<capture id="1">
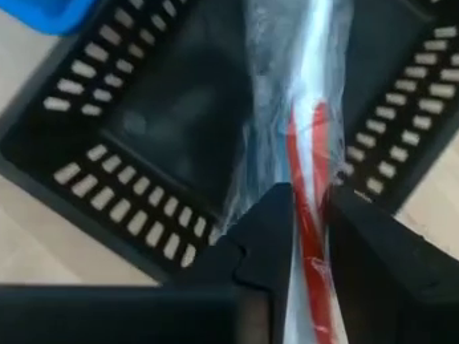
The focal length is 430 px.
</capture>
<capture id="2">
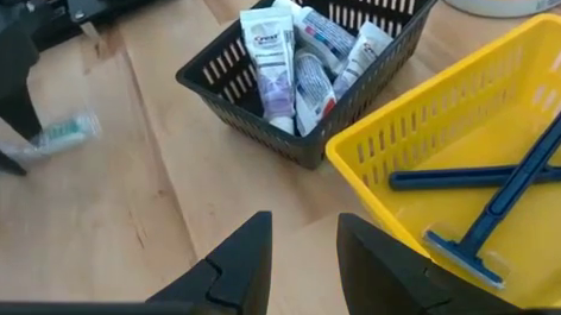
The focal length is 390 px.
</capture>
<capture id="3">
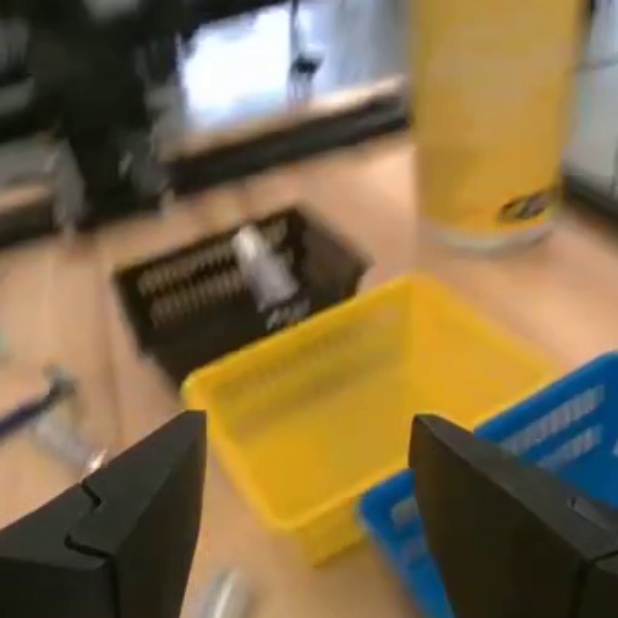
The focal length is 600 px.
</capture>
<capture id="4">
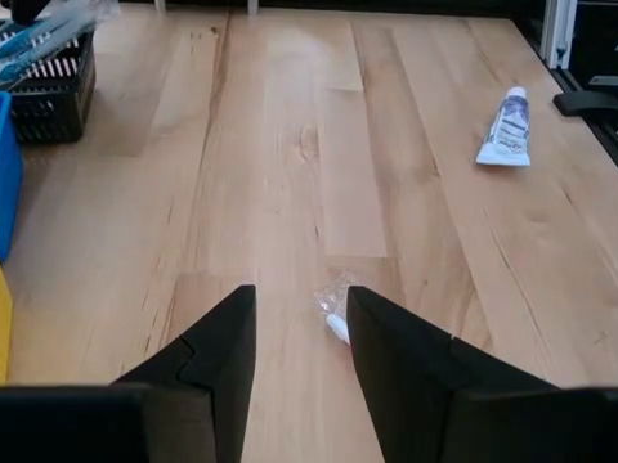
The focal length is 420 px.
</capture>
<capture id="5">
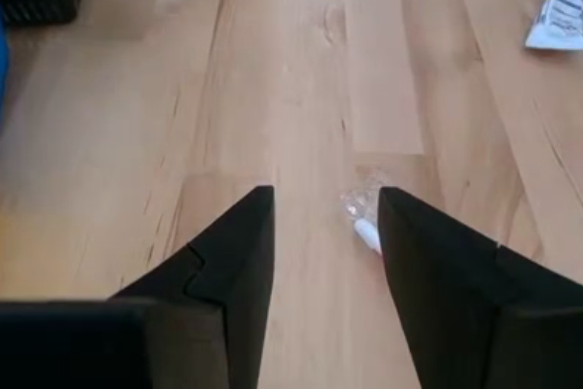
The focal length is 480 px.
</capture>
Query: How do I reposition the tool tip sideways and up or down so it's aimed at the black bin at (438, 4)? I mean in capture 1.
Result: right 57 mm / up 40 mm
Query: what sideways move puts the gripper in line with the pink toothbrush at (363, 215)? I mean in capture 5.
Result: right 30 mm
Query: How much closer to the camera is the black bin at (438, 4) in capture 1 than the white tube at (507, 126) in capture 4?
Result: 158 mm
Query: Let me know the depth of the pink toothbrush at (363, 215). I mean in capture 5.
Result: about 247 mm
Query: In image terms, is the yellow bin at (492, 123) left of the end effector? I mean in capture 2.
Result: no
